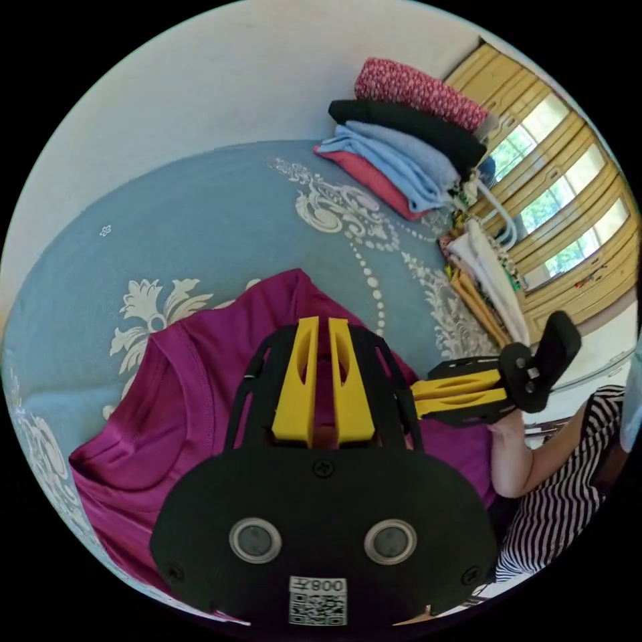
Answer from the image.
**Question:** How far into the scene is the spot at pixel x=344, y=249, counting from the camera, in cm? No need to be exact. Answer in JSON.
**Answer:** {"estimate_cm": 36}

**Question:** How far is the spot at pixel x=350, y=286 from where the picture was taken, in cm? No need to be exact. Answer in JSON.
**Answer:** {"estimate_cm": 33}

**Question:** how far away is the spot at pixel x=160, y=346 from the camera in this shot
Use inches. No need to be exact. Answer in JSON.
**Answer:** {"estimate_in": 6}

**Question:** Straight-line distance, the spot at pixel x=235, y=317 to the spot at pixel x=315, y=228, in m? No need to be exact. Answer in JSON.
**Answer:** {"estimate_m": 0.25}

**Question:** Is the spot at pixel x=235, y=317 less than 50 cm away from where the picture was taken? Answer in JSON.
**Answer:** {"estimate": true}

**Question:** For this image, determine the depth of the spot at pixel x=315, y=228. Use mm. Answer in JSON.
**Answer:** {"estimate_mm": 348}

